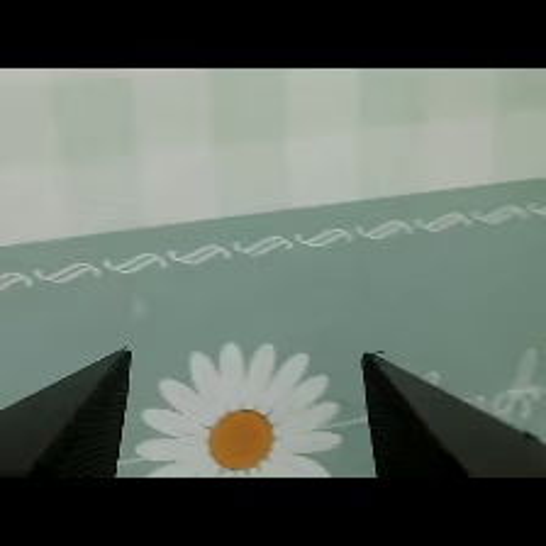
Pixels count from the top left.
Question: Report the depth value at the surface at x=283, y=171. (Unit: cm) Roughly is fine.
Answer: 32 cm

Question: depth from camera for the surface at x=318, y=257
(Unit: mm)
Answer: 330 mm

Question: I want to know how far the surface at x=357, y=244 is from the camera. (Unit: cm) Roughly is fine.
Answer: 33 cm

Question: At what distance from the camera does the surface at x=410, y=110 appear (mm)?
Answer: 320 mm

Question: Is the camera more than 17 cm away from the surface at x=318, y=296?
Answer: yes

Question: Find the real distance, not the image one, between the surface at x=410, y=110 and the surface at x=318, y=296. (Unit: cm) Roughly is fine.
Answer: 11 cm

